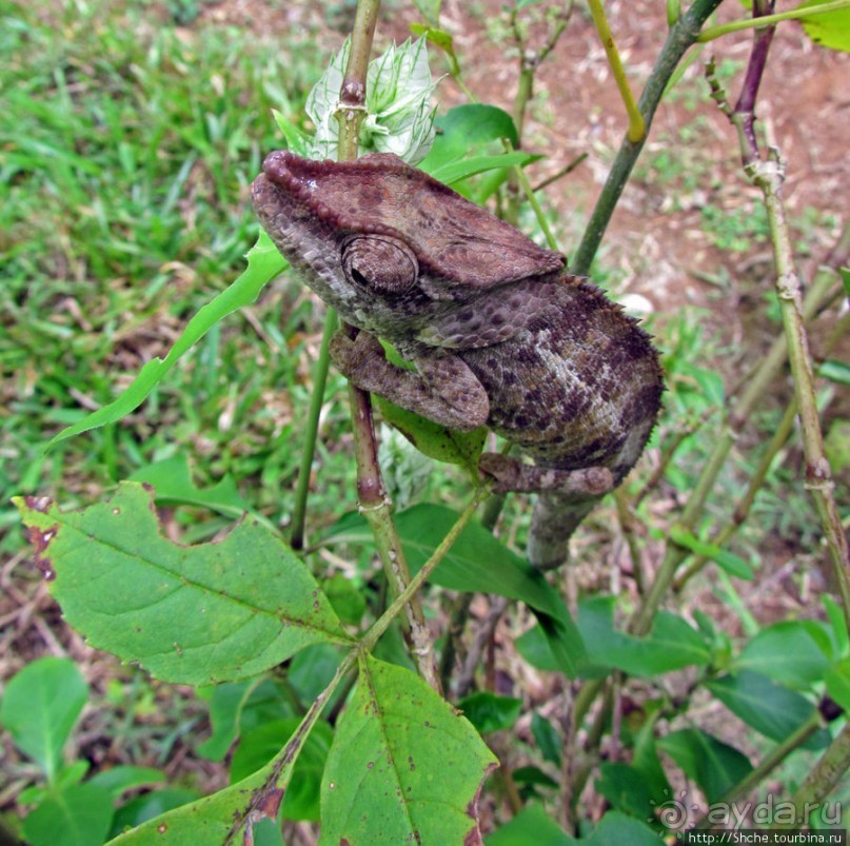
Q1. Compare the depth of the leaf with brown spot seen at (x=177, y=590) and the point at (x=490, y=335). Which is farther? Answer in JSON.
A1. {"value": "point at (x=490, y=335)"}

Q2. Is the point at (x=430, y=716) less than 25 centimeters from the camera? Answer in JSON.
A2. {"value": true}

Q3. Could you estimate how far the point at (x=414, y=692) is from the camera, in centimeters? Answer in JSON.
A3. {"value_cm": 18.9}

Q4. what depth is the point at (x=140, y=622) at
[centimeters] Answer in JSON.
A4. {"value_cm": 19.4}

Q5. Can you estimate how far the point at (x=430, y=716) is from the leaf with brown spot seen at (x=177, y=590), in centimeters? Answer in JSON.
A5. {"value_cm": 5.3}

